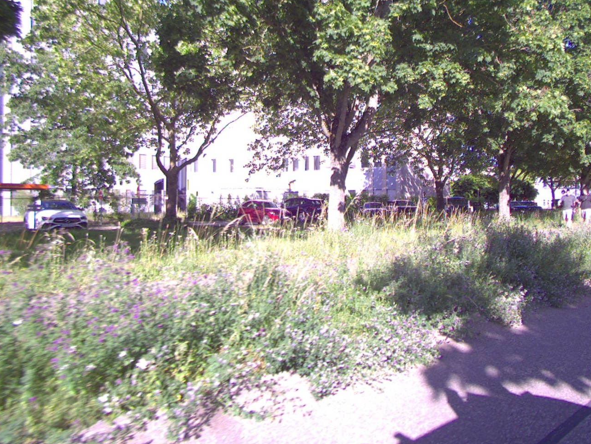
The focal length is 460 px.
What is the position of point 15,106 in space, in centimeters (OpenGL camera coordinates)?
(-1884, 748, -3060)

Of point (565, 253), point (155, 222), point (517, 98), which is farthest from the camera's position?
point (155, 222)

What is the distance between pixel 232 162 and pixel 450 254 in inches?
2676

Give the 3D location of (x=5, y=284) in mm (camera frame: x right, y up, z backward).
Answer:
(-4038, -825, -6473)

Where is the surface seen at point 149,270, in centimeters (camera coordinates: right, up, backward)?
(-246, -77, -780)

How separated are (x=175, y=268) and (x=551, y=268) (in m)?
6.19

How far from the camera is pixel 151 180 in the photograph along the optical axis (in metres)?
58.9

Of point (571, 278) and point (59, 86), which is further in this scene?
point (59, 86)

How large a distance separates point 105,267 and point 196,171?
56899 mm

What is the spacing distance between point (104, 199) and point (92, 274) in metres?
27.1

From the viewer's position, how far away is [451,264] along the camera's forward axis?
20.4ft

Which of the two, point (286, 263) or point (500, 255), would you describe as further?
point (286, 263)

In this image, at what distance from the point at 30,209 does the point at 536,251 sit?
1696 centimetres

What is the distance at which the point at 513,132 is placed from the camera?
19119mm

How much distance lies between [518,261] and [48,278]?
22.9 feet

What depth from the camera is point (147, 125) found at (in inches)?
870

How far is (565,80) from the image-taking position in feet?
52.4

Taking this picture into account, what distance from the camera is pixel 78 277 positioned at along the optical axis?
699 cm

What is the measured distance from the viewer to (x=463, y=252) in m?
6.34

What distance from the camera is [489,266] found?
22.2ft

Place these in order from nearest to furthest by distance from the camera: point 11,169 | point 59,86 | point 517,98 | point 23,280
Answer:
point 23,280, point 517,98, point 59,86, point 11,169

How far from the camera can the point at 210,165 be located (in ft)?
210

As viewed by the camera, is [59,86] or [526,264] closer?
[526,264]
